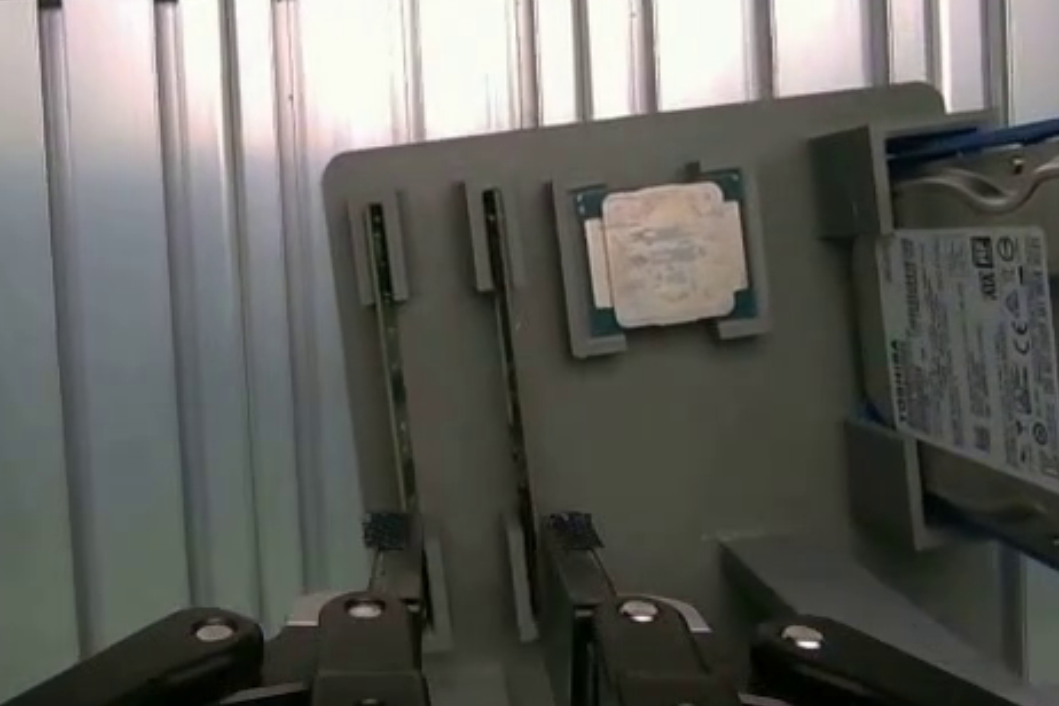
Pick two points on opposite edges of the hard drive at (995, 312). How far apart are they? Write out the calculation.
Actual size ≈ 10.4 cm
Edge pixels: (995, 129), (995, 532)
Apparent size = 532 - 129 = 403 px
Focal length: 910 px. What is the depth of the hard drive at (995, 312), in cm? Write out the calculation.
Depth = focal length × actual size / apparent size = 910 × 10.4 / 403 = 23.5 cm
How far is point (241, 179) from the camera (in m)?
0.306
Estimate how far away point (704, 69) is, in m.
0.303
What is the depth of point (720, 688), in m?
0.087
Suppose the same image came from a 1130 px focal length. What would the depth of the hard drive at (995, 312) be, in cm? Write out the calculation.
Depth = focal length × actual size / apparent size = 1130 × 10.4 / 403 = 29.2 cm
